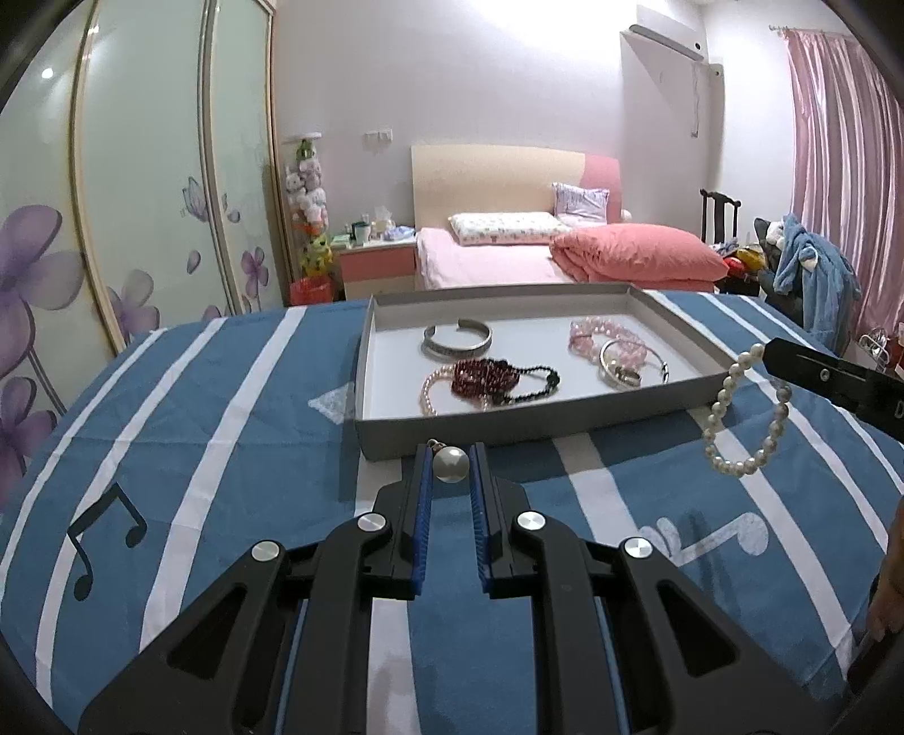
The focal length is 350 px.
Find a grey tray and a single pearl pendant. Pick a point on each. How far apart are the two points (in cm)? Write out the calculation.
Grey tray: at (509, 433), depth ≈ 21.4 cm
Single pearl pendant: at (451, 465), depth ≈ 11.9 cm
Offset across the image ≈ 3.7 cm
Depth offset = 21.4 − 11.9 = 9.5 cm
Straight-line distance = √(offset across the image² + depth offset²) = √(3.7² + 9.5²) = 10.2 cm
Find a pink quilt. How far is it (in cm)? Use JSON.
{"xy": [633, 258], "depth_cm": 112.1}
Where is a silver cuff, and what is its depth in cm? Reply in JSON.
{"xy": [458, 341], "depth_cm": 34.0}
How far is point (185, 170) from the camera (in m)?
0.879
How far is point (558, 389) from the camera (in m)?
0.272
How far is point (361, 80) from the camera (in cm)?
156.6
